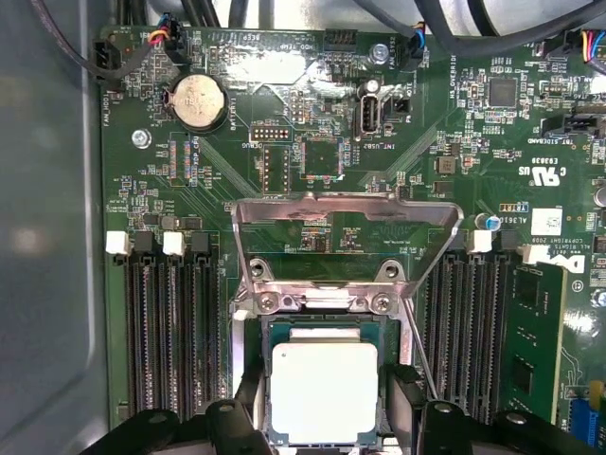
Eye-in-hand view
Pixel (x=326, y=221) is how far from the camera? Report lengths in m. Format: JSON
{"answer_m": 0.157}
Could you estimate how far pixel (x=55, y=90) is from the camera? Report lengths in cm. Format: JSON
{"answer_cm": 12.6}
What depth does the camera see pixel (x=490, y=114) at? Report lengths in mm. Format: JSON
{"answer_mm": 156}
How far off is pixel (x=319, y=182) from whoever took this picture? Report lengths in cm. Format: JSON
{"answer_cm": 15.6}
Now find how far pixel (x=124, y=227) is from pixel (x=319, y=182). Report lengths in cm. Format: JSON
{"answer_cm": 8.3}
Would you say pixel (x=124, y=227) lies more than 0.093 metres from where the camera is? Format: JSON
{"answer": true}
